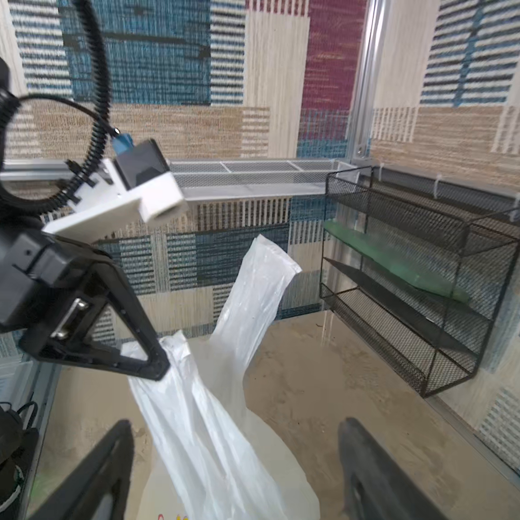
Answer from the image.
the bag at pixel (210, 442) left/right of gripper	left
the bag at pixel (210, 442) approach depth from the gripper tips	67 mm
